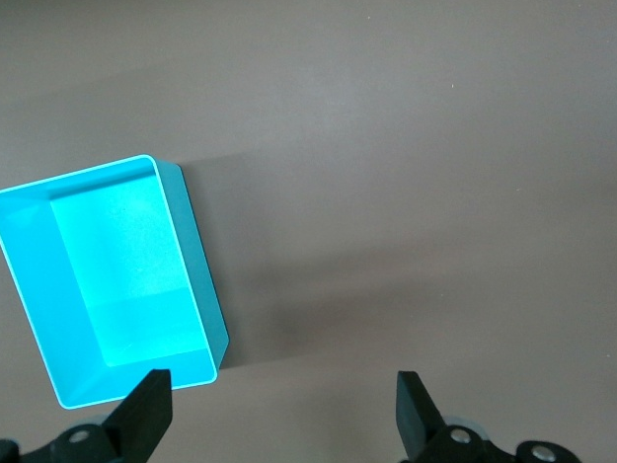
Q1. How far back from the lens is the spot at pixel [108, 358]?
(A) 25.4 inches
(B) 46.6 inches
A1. (A) 25.4 inches

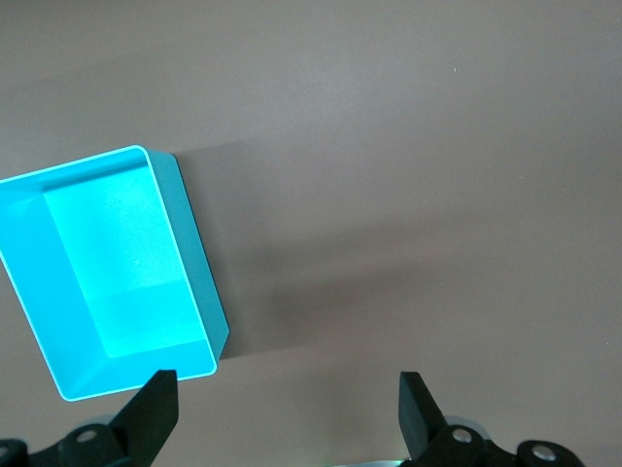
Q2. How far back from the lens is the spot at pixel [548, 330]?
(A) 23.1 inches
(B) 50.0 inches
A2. (A) 23.1 inches

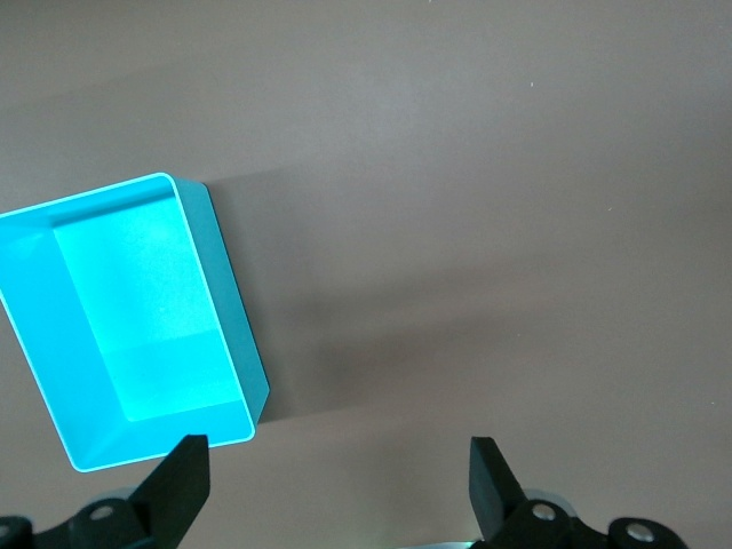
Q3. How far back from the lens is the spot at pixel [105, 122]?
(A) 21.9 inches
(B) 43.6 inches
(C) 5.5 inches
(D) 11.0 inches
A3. (A) 21.9 inches

